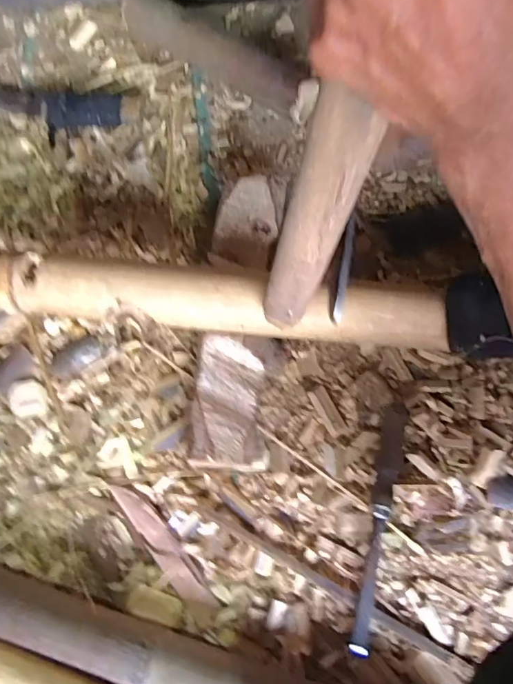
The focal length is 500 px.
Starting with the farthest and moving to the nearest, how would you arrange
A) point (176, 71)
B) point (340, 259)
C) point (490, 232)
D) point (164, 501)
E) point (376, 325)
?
point (176, 71) → point (164, 501) → point (376, 325) → point (340, 259) → point (490, 232)

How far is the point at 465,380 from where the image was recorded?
0.566 metres

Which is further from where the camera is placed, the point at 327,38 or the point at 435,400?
the point at 435,400

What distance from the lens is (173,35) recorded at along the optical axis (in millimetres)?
602

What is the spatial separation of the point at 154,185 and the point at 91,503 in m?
0.382

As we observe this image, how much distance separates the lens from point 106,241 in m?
0.600

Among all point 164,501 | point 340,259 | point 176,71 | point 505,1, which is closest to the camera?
point 505,1

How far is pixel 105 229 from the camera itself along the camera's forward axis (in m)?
0.602

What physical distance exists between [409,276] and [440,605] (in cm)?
35.0

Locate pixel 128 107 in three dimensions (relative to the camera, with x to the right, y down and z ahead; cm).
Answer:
(-15.9, -28.7, 61.1)

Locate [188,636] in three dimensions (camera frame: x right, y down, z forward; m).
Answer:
(-0.070, 0.296, 0.500)

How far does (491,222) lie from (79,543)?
0.502 metres

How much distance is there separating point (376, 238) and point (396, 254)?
0.030 m

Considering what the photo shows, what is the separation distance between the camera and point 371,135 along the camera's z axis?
0.273m

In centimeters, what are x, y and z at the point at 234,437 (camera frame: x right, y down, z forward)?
(-2.4, 9.6, 50.1)

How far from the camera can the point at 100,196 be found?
1.998ft

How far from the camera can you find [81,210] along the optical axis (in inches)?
24.07

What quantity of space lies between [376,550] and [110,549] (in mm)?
281

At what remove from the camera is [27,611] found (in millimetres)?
473

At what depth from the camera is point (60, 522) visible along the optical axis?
0.534 meters

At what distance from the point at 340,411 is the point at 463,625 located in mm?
243

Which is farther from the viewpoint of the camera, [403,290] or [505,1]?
[403,290]
